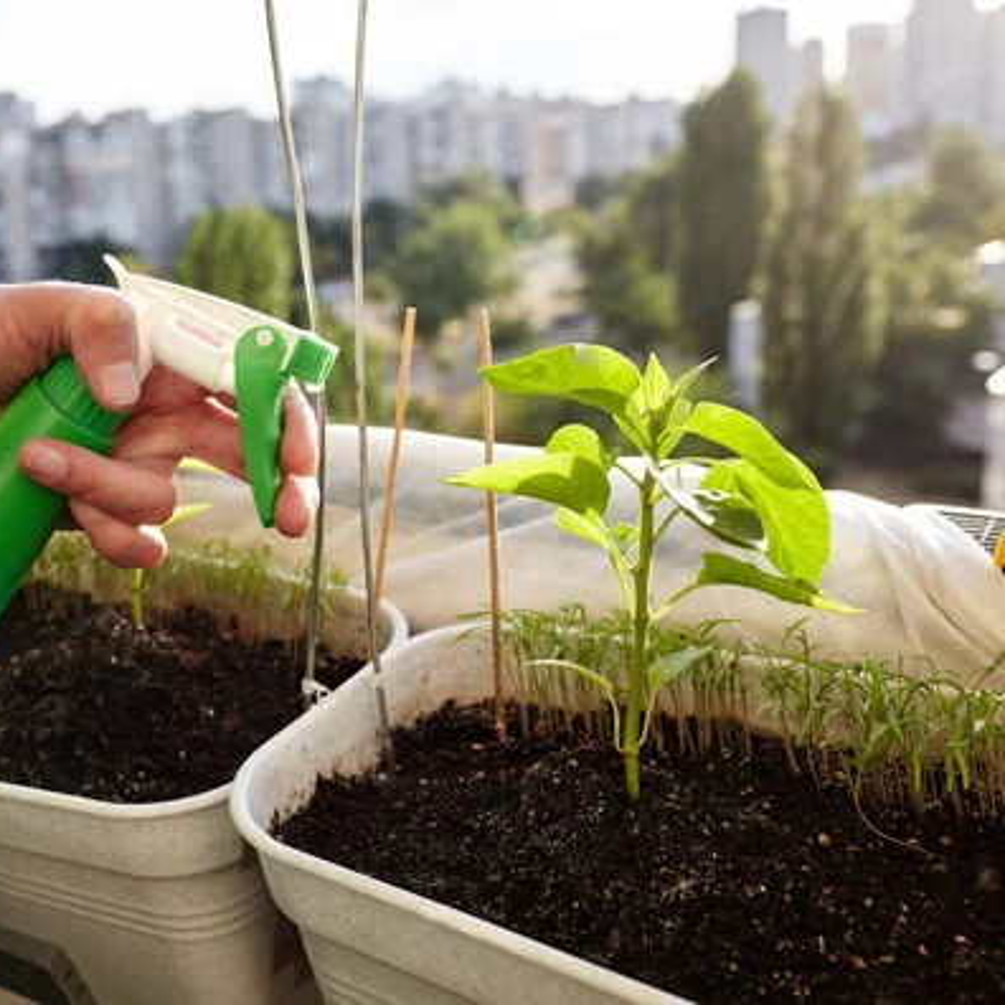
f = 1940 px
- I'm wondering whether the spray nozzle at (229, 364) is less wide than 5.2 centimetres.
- yes
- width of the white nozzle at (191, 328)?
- 3.0 centimetres
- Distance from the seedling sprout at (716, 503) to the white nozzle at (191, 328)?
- 19.9 centimetres
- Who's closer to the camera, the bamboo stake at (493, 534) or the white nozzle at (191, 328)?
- the white nozzle
